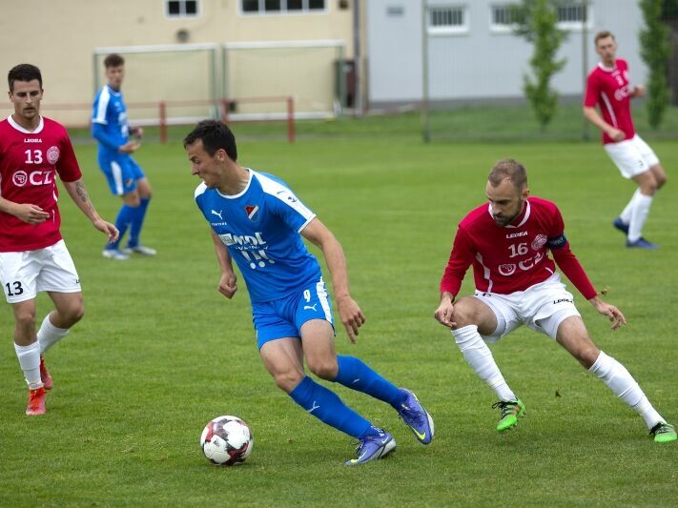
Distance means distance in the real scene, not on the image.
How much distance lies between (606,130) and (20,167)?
13.8 m

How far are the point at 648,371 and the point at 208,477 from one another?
5.06m

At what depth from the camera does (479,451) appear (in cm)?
1211

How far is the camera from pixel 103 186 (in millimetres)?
45726

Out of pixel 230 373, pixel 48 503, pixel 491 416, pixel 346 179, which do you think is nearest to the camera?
pixel 48 503

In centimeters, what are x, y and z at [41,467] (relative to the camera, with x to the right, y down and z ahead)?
(-161, 116, 1184)

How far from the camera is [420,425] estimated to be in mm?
12221

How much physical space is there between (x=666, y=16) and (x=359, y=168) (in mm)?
28476

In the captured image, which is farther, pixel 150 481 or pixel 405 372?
pixel 405 372

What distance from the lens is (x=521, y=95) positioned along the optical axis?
7841cm

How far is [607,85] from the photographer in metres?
27.8

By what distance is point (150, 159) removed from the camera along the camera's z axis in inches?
2284

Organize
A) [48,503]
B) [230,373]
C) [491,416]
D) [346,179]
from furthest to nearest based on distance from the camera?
1. [346,179]
2. [230,373]
3. [491,416]
4. [48,503]

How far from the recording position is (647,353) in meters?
16.7

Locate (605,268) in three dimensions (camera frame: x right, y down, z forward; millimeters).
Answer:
(2980, 160, 24531)

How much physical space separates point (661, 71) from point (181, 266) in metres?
40.0

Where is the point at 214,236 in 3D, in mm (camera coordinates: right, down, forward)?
(-741, -102, 12973)

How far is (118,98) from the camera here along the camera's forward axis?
2831cm

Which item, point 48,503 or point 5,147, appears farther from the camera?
point 5,147

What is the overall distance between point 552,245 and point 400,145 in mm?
50437

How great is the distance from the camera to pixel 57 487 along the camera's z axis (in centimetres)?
1113

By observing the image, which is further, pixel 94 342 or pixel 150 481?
pixel 94 342

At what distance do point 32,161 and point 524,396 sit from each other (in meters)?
3.60
